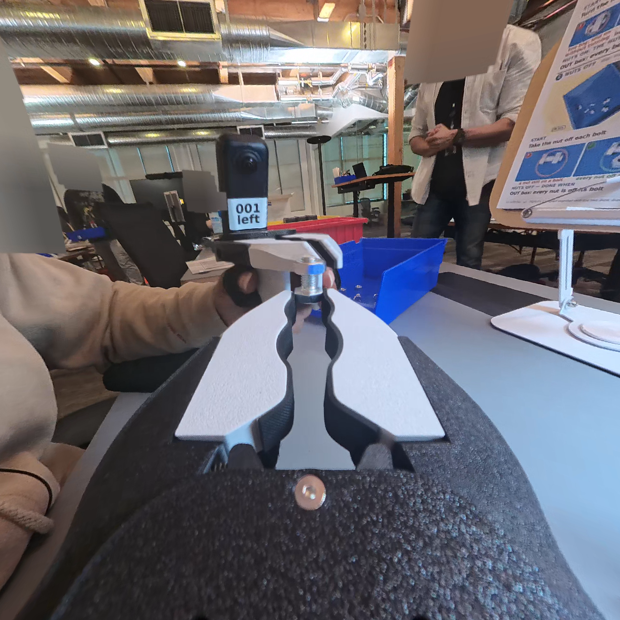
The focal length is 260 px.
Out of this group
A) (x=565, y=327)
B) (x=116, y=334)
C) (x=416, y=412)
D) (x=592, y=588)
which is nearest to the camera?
(x=416, y=412)

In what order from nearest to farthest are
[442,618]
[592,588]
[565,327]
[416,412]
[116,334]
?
[442,618] → [416,412] → [592,588] → [116,334] → [565,327]

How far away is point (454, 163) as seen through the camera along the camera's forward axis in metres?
1.290

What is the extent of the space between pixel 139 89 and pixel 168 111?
25.86 inches

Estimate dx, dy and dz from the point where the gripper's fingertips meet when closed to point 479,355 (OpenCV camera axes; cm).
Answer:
(21.7, 6.6, 18.8)

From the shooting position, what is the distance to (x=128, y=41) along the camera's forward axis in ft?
8.521

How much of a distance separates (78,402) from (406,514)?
2.120 meters

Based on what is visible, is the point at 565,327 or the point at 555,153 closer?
the point at 555,153

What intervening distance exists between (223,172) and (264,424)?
229 millimetres

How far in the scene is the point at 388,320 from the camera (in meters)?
0.425

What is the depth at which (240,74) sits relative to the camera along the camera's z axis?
440.5 centimetres

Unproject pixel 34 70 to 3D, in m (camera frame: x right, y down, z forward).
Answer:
(-4.005, -3.484, 3.784)

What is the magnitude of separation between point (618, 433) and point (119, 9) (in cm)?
421.2

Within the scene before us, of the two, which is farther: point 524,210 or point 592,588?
point 524,210

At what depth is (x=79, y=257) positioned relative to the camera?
129.47 inches

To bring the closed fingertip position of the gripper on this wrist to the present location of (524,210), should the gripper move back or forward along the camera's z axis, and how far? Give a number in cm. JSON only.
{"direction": "forward", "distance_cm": 19.5}

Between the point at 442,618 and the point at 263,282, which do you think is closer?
the point at 442,618

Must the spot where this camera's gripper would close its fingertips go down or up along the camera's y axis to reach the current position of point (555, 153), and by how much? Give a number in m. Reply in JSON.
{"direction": "up", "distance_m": 0.187}

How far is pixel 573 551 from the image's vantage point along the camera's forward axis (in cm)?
15.0

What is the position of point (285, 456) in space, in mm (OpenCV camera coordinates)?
(-21, 127, 226)

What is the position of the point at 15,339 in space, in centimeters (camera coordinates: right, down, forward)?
(-26.6, 2.7, 23.5)

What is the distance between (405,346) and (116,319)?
357mm

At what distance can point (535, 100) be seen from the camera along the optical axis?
348 mm

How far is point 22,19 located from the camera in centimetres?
231.5

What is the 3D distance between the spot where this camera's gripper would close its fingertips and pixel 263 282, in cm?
6.2

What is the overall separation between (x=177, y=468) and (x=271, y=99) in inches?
247.62

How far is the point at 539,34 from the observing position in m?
3.628
